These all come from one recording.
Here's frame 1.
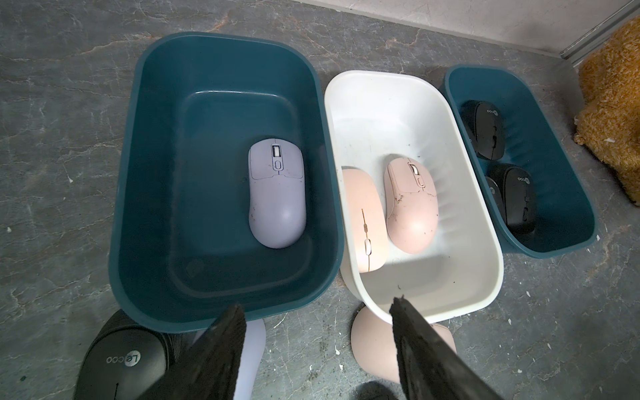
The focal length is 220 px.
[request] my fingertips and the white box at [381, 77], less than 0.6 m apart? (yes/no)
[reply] Yes.
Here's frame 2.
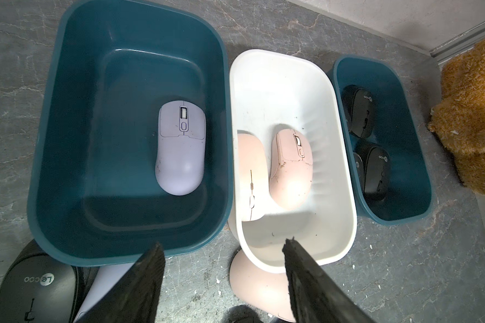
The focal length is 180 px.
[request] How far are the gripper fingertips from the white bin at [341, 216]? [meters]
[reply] 0.213 m.
